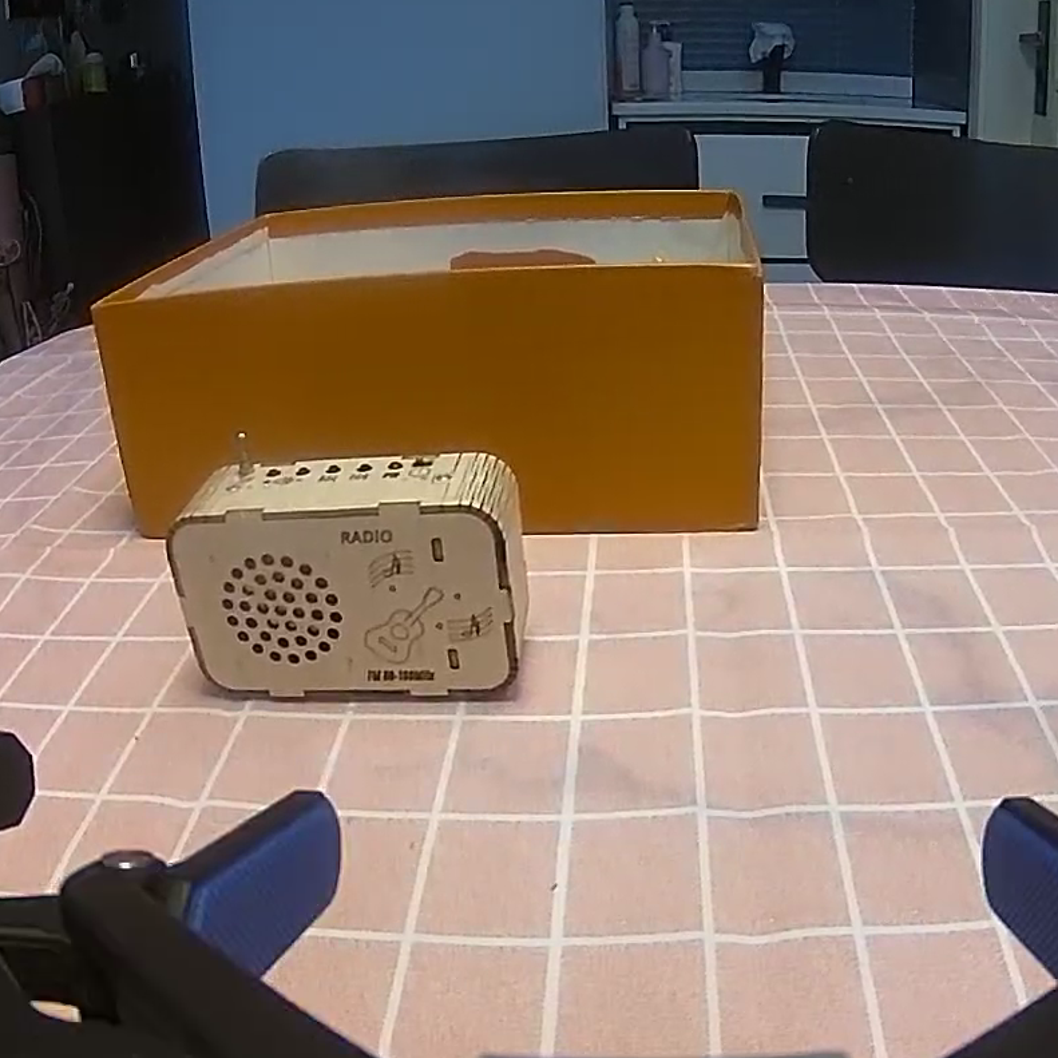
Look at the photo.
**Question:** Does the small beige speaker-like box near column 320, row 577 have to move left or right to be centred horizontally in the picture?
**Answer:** right

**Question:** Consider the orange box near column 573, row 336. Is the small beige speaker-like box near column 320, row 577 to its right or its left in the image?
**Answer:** left

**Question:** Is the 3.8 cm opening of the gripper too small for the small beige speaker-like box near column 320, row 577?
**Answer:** yes

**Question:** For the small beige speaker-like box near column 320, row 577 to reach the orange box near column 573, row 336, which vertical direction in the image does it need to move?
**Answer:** up

